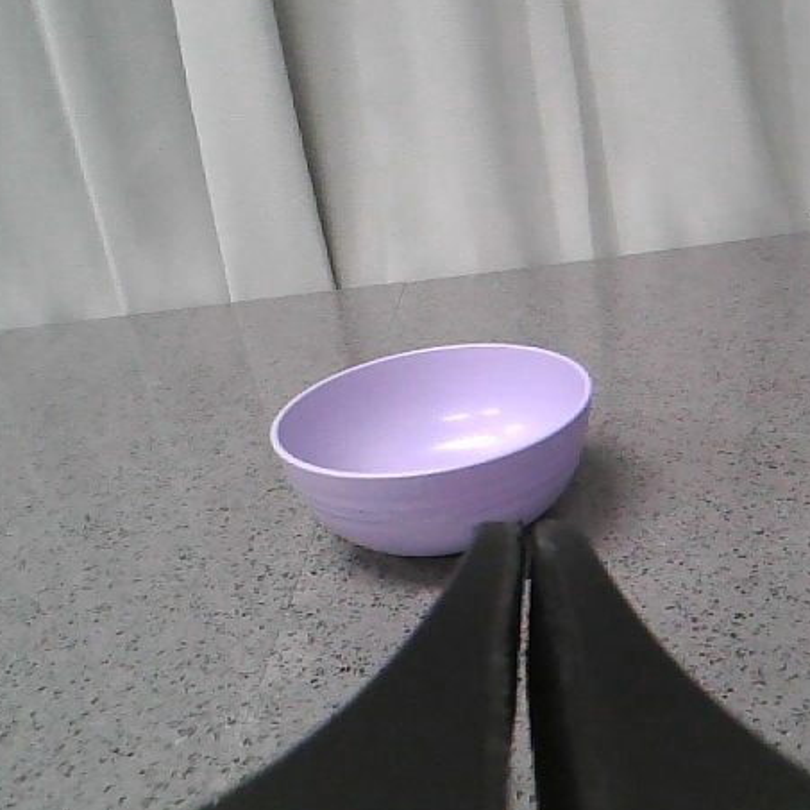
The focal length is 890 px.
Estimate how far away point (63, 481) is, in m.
0.486
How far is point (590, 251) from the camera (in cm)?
81.2
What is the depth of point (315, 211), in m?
0.783
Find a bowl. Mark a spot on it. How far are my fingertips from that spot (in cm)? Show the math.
Where the fingertips would meet: pixel (532, 590), depth ≈ 12.0 cm
Bowl: pixel (413, 447), depth ≈ 42.2 cm
Ahead = object depth - fingertip depth = 42.2 - 12.0 = 30.2 cm
Right of the fingertips ≈ -5.6 cm
Down from the fingertips ≈ 0.8 cm
Distance = √(ahead² + right² + down²) = √(30.2² + (-5.6)² + 0.8²) = 30.7 cm
